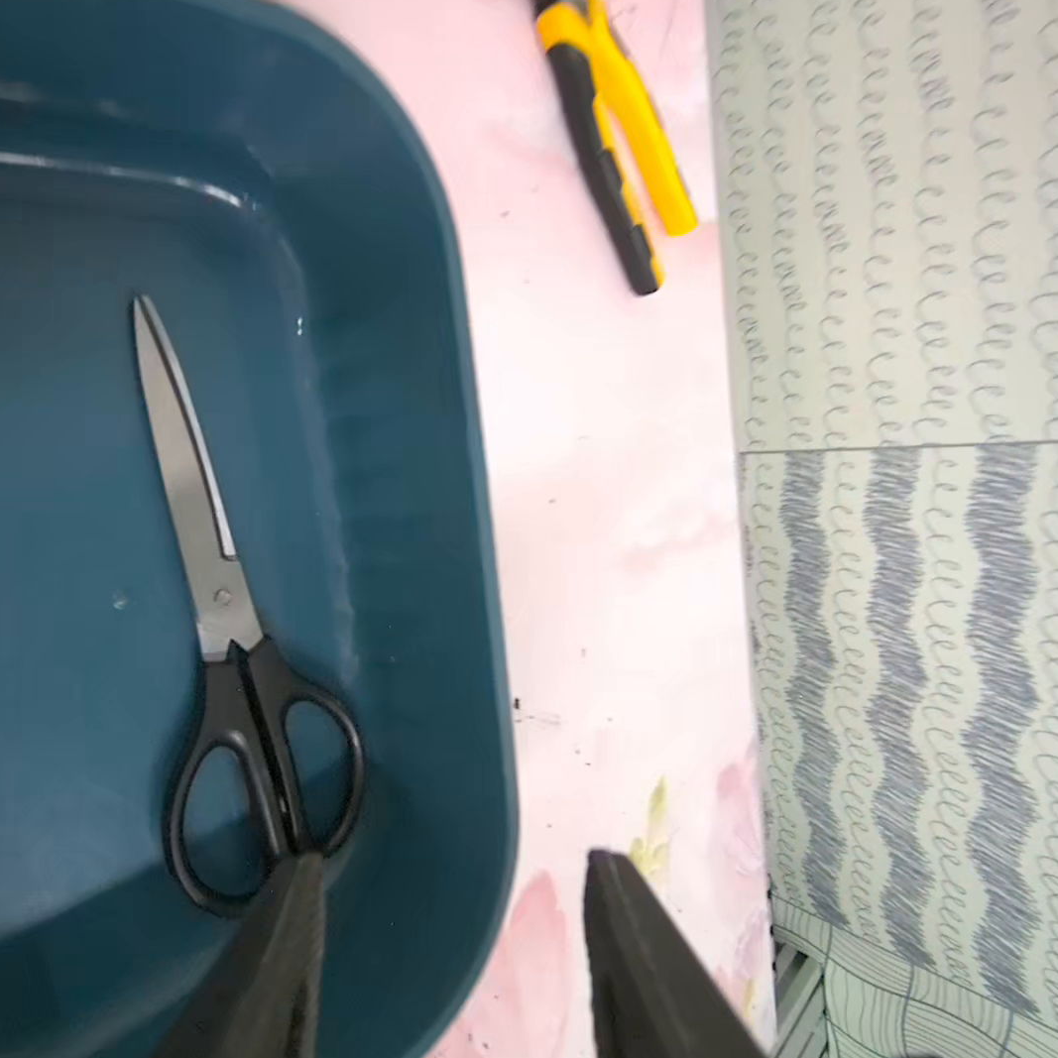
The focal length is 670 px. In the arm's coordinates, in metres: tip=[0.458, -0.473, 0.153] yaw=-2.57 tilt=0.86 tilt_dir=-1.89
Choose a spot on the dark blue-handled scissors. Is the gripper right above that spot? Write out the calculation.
Dark blue-handled scissors: at (251, 684)
Where the gripper would land: (162, 724)
Offset right in the picture ≈ 0.022 m
Offset up in the picture ≈ 0.008 m
Picture right, in the arm's axes = (cos(yaw), sin(yaw)) = (cos(-2.57), sin(-2.57)) = (-0.841, -0.541)
Picture up, in the arm's axes = (-sin(yaw), cos(yaw)) = (0.541, -0.841)
Move = offset right × picture right + offset up × picture up = 0.022 × (-0.841, -0.541) + 0.008 × (0.541, -0.841) = (-0.014, -0.019) m
New position = tip + move = (0.458, -0.473) + (-0.014, -0.019) = (0.444, -0.492) m
Length of the move = √((-0.014)² + (-0.019)²) = 0.024 m
Lined up (within 0.02 m)? 0.024 ≥ 0.02, so no
